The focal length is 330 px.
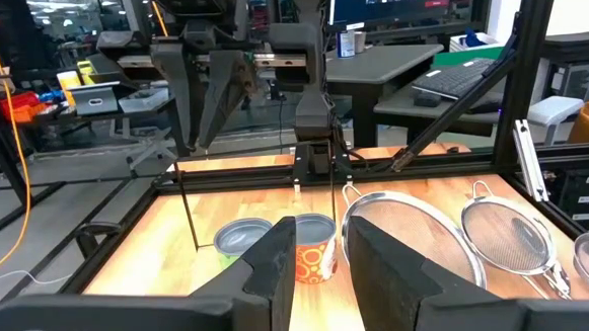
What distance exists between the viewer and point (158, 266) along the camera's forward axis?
0.493 metres

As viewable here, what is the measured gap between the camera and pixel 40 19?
2974 millimetres

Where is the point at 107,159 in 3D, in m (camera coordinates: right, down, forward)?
(-1.754, -0.057, 3.043)

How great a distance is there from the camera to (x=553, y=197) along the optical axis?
2.183 feet

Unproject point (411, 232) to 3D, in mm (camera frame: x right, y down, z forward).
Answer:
(162, 94, 458)

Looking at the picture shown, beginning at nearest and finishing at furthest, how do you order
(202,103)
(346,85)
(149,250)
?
(202,103) < (149,250) < (346,85)

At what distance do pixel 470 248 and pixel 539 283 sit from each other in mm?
84

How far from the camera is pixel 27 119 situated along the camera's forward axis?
177.8 cm

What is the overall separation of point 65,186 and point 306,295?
9.517 feet

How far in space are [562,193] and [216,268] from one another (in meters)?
0.671

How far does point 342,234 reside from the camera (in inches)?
17.54

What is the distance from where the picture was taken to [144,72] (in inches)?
12.36

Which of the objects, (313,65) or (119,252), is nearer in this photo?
(313,65)

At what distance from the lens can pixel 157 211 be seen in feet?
2.103

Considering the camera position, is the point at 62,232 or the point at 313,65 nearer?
the point at 313,65

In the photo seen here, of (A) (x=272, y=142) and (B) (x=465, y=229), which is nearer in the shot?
(B) (x=465, y=229)

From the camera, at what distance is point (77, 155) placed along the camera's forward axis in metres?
3.203

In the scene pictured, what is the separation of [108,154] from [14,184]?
3.104 ft

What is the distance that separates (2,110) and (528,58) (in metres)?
2.354

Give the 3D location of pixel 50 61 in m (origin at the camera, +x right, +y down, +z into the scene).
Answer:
(-2.357, -1.007, 3.117)

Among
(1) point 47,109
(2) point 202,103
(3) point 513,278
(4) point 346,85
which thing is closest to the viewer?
(2) point 202,103

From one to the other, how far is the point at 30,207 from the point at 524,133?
295.9 cm

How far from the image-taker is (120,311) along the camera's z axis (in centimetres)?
3.5
